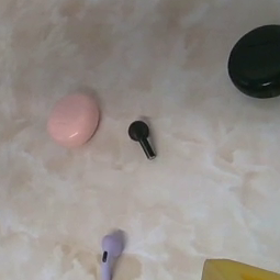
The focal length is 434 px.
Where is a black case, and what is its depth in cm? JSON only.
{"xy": [268, 60], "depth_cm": 26.7}
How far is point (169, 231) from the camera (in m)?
0.288
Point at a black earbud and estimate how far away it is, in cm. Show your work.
Position in the image: (142, 137)
Edges: (134, 121), (152, 158)
Apparent span = √((152 − 134)² + (158 − 121)²) = 41 px
Real span ≈ 3.2 cm
Depth = focal length × real span ÷ apparent span = 434 × 3.2 ÷ 41 = 33.9 cm
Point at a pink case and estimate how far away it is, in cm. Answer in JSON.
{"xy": [74, 119], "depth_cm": 36.0}
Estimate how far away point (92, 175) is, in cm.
34.8
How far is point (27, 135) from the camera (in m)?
0.419
